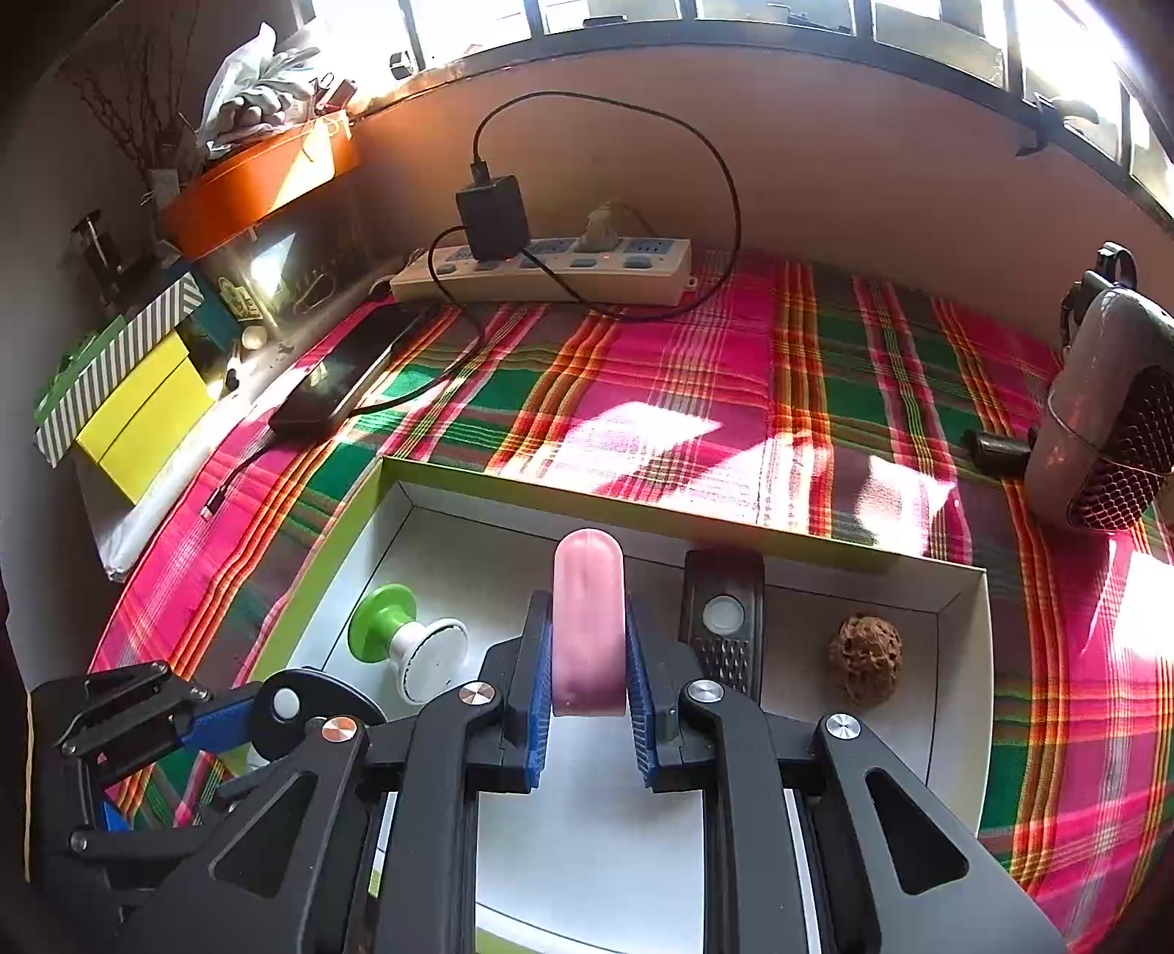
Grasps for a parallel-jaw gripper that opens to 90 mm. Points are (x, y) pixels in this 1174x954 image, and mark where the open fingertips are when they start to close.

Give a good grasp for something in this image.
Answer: [[805, 640], [901, 692]]

